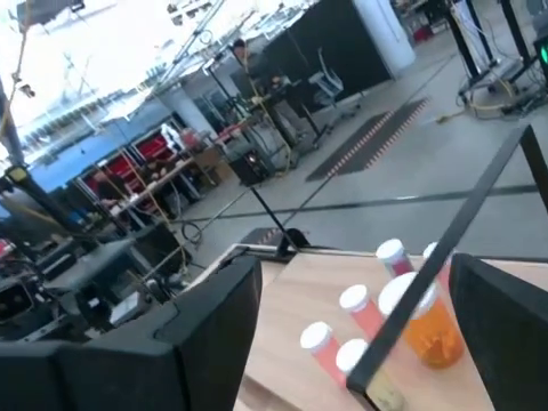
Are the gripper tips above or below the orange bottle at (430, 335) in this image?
The gripper tips appear above the orange bottle at (430, 335) in the image.
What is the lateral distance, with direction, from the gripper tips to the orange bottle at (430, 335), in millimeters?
Estimate: 74 millimeters to the right.
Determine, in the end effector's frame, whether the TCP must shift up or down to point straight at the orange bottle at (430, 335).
You'd move down.
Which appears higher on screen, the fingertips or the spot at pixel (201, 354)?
The fingertips are higher in the camera image.
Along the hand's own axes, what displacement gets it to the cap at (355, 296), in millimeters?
Go 23 millimeters to the right, 126 millimeters down and 172 millimeters forward.
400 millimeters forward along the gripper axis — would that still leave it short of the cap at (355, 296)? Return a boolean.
false
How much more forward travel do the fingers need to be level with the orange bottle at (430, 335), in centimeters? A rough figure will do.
The orange bottle at (430, 335) is 12 centimeters ahead.
